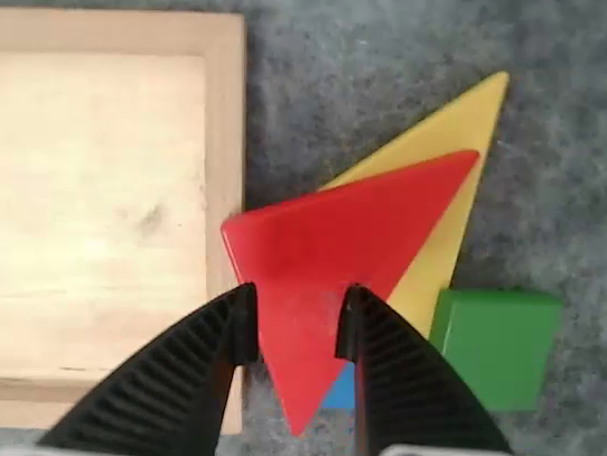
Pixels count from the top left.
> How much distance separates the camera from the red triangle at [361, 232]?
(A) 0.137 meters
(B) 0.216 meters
A
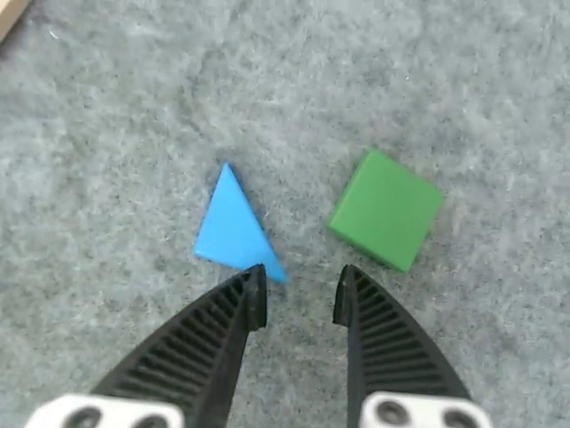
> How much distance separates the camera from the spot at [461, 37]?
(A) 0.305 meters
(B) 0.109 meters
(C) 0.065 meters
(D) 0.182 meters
D
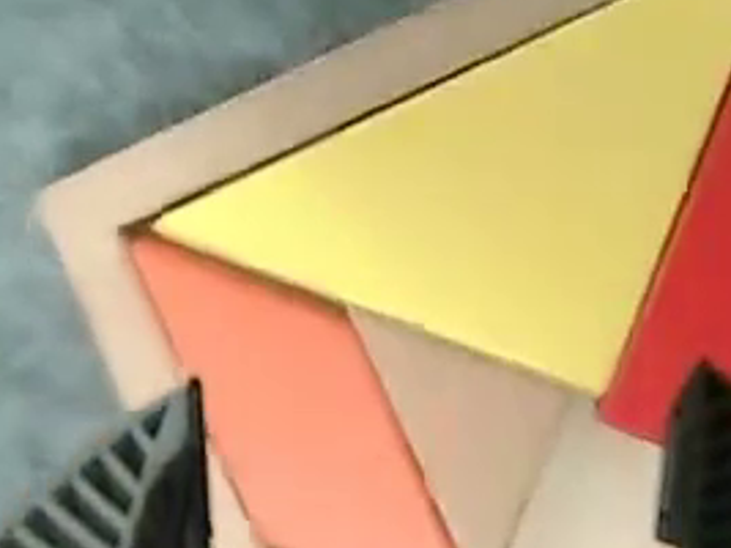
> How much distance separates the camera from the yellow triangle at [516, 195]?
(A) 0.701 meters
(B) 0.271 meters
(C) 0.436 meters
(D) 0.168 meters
D
